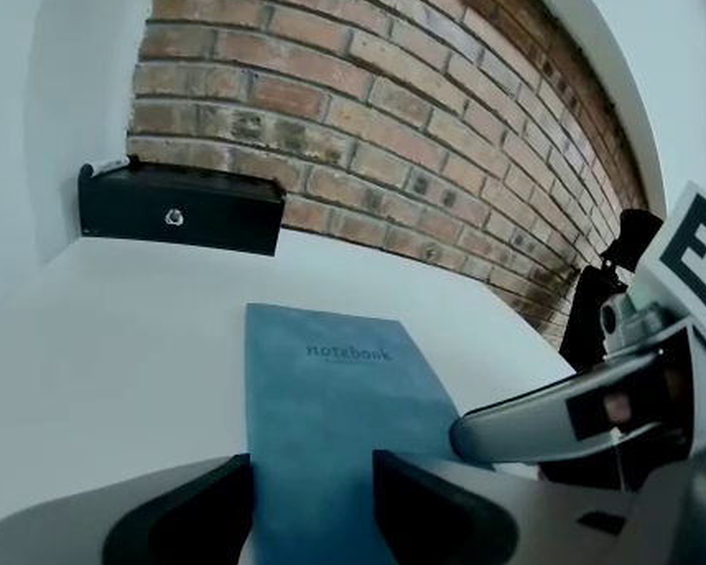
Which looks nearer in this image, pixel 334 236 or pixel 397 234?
pixel 334 236

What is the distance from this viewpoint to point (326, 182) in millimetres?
427

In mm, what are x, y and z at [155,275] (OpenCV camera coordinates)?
(-178, -13, 186)

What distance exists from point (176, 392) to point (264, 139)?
15.13 inches

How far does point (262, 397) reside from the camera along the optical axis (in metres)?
0.11

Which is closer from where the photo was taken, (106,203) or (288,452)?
(288,452)

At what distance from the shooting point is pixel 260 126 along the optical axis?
0.35m

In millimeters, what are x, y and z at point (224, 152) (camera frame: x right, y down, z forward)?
(-189, -211, 345)

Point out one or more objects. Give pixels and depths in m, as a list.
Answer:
- notebook [331, 394]: 0.119 m

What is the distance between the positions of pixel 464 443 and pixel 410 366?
84 mm

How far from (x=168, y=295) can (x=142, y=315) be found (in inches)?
1.25

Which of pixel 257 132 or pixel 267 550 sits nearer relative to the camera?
pixel 267 550

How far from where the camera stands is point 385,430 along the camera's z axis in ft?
0.37

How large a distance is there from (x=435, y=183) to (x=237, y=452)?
21.24 inches

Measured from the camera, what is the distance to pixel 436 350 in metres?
0.26

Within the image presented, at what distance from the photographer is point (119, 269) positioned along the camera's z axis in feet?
0.57

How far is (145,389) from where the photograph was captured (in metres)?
0.10

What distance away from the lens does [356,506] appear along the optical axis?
0.267 feet
